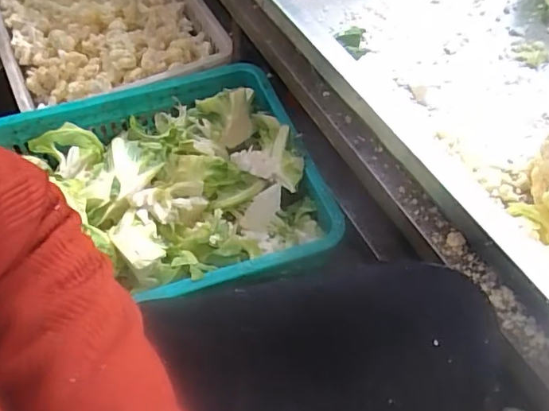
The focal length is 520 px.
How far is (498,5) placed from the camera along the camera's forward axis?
766 millimetres

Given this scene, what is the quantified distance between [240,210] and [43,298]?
0.409 m

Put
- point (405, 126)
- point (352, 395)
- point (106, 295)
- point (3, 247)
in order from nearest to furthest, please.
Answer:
point (3, 247) < point (106, 295) < point (352, 395) < point (405, 126)

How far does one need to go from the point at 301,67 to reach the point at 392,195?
0.644 ft

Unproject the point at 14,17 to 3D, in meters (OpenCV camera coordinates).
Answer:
(-0.485, -0.352, 0.940)

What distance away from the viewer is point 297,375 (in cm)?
36.3

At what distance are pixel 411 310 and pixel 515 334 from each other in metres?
0.150

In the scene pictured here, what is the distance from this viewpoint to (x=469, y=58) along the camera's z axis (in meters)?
0.693

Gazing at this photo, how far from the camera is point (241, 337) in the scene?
14.79 inches

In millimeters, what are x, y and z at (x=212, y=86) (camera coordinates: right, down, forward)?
(-95, -184, 788)

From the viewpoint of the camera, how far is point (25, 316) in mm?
295

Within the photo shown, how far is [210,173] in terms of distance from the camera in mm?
684

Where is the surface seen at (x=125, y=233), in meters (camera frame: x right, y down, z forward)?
(-0.176, 0.032, 0.610)

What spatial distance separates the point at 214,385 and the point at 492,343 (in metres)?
0.195

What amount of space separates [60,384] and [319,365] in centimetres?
16.9

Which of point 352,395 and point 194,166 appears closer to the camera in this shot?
point 352,395

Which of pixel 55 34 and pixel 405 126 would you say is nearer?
pixel 405 126

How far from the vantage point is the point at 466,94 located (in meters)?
0.654

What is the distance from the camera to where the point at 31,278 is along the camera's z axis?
301 mm

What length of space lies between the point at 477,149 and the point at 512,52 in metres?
0.211

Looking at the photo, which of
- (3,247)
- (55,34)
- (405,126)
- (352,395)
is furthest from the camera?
(55,34)

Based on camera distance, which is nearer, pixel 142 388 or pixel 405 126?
pixel 142 388

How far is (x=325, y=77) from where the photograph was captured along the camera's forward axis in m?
0.583
